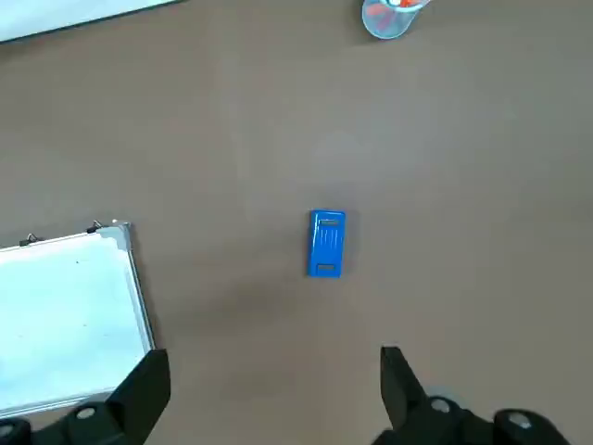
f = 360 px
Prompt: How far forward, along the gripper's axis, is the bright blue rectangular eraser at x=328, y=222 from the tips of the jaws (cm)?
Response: 41.2 cm

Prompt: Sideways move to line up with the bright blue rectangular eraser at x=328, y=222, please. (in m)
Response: right: 0.055 m

